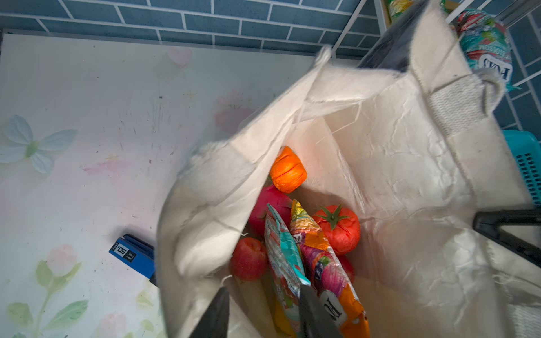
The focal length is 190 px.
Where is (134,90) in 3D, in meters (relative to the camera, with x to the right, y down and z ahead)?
(-0.270, -0.186, 0.398)

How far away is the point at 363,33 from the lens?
0.505 m

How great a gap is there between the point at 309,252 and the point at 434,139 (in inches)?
5.84

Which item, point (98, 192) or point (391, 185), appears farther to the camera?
point (98, 192)

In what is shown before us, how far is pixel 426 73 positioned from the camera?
0.457 feet

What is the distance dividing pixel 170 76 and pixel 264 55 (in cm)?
23.5

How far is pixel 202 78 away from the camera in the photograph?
438 mm

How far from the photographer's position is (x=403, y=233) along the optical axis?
0.222m

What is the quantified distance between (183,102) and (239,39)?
8.56 inches

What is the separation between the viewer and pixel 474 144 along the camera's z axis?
5.64 inches

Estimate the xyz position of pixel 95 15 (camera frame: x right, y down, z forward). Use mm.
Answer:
(-344, -328, 391)

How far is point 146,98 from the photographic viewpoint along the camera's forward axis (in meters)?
0.400

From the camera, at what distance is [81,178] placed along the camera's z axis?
0.343 metres

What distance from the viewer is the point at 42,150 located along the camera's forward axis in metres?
0.340

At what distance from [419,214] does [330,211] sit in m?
0.103

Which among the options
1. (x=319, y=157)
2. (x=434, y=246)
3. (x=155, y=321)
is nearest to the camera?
(x=434, y=246)

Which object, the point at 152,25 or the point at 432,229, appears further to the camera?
the point at 152,25

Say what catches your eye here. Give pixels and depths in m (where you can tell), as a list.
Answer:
- tomato [337, 229]: 0.261 m
- orange pumpkin [288, 171]: 0.292 m
- red apple [248, 259]
